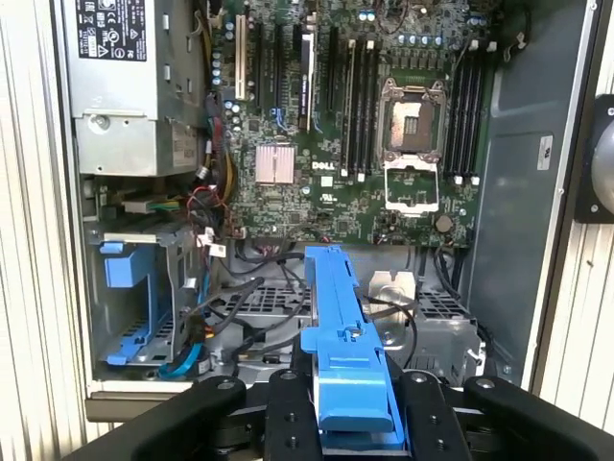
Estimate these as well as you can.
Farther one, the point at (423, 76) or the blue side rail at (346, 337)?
point at (423, 76)
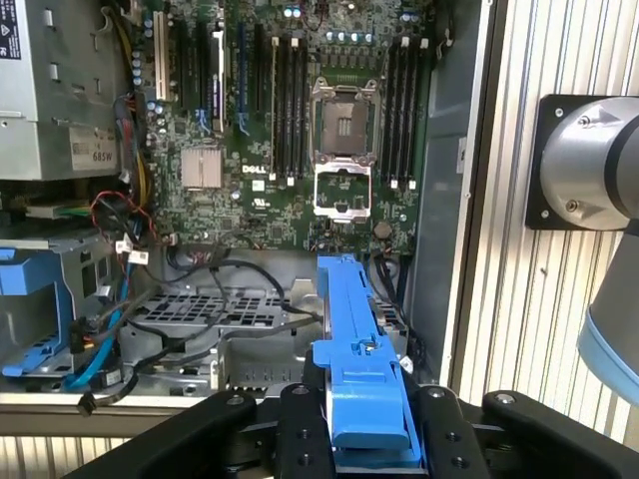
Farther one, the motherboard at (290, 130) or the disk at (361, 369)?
motherboard
